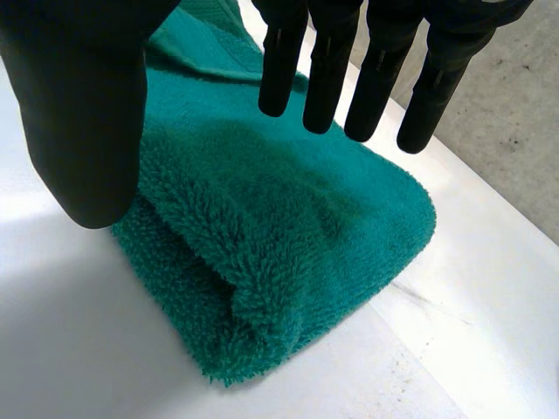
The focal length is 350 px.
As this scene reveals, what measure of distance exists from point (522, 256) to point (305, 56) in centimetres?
38.4

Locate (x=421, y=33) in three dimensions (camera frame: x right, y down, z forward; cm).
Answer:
(26.6, -31.8, 62.6)

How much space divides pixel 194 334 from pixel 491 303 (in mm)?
244

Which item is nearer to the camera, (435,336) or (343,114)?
(435,336)

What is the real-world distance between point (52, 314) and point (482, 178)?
2.213 ft

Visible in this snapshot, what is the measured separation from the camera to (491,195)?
542mm

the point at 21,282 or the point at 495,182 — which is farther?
the point at 495,182

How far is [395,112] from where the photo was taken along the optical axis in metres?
0.585

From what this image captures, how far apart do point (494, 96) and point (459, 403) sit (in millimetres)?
575

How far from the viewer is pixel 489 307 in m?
0.252

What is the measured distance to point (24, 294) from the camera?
9.8 cm

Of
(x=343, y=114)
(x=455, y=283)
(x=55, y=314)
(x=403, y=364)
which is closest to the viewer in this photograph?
(x=55, y=314)

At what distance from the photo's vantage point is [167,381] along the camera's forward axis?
10.1cm

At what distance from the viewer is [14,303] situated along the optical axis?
9.5 centimetres

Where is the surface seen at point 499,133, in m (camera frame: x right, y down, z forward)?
(0.381, -0.125, 0.584)

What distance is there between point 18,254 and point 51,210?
2.0cm

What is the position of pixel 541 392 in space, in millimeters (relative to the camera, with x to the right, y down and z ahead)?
(162, 114, 210)

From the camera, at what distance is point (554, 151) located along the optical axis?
54.5 centimetres

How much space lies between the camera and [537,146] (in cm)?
55.6

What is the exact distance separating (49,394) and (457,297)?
0.776 feet

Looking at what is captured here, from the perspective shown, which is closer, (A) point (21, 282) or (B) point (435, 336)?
(A) point (21, 282)

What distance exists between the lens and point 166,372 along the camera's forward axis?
103mm

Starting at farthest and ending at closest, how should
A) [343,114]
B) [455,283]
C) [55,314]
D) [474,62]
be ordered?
[474,62] → [343,114] → [455,283] → [55,314]
